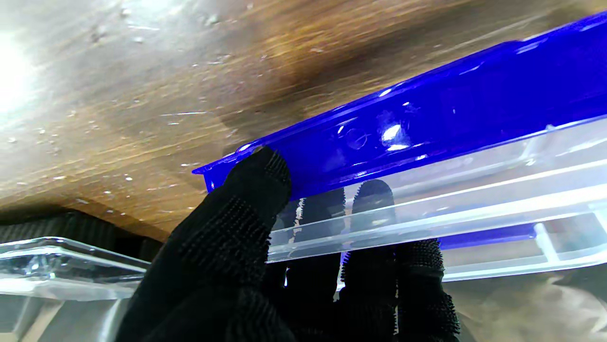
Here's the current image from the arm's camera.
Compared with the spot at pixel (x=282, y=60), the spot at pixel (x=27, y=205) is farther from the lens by 11.3 centimetres.
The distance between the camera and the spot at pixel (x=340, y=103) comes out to 10.4 centimetres.
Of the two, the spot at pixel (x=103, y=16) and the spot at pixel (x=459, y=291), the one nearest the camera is the spot at pixel (x=103, y=16).
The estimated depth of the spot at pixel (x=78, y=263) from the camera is 20.7 centimetres.
